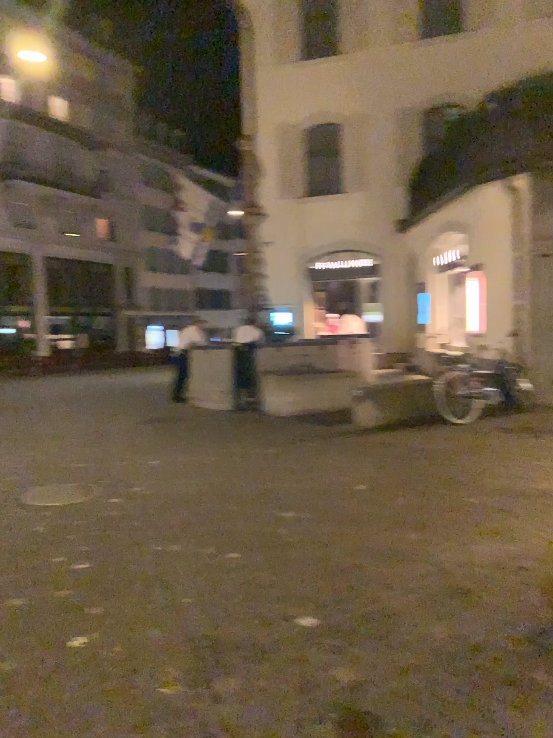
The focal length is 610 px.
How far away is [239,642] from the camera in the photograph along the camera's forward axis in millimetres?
2967

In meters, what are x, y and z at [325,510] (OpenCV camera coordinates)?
(0.38, 1.14, 4.70)

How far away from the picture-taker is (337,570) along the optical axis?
3.67m

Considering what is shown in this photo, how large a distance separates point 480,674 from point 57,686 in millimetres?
1823

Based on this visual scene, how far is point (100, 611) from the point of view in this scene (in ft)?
11.0

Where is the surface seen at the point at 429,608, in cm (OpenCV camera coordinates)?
(79, 127, 316)

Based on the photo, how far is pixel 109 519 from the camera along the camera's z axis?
4883mm

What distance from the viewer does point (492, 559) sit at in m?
3.66

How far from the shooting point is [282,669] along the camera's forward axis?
8.96 feet

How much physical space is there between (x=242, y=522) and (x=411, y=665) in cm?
213

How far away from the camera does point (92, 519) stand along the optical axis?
4902mm

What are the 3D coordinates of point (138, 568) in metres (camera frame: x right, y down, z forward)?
(-0.88, 1.32, 3.92)

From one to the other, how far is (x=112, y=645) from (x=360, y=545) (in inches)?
67.3

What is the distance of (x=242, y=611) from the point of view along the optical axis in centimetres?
327

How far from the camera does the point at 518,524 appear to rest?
13.5ft
